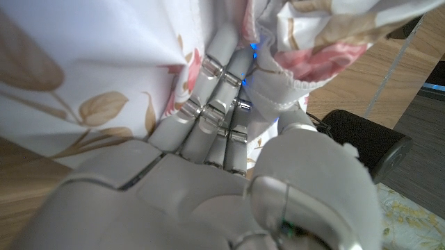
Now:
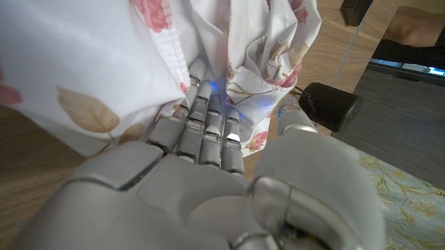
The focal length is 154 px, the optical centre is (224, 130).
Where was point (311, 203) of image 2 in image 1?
moved
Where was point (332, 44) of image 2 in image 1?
[364, 61]
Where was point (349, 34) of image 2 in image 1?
[392, 50]
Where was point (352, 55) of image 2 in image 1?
[396, 77]
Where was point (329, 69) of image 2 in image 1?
[360, 94]
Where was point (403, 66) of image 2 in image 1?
out of view
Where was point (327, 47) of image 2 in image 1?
[357, 65]
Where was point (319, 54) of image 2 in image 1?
[345, 74]
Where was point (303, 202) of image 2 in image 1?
moved
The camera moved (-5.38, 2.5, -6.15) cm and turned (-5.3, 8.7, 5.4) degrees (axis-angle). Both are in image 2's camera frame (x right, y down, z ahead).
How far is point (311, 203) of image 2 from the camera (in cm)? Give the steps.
In image 1: it moved, so can't triangulate
Depth by eye ≈ 4.7 cm
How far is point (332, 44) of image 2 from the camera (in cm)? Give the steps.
In image 1: (364, 61)
Lens distortion: small, but non-square pixels can throw off triangulation
Depth by eye ≈ 31.9 cm
